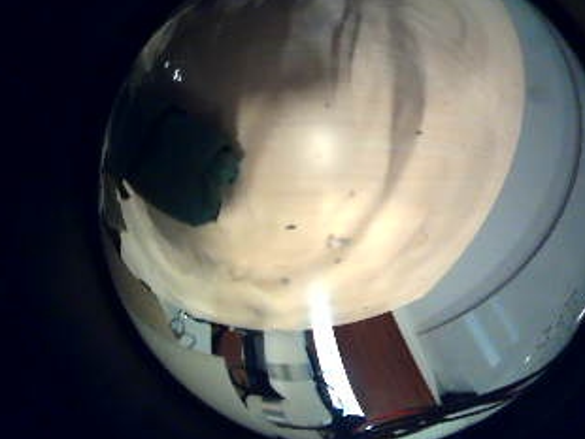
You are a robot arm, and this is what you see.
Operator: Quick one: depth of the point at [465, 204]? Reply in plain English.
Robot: The camera is 5.7 centimetres from the point at [465, 204].
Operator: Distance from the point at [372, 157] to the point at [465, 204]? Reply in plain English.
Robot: ~10.7 centimetres
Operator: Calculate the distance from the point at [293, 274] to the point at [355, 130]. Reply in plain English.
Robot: Best guess: 9.9 centimetres.
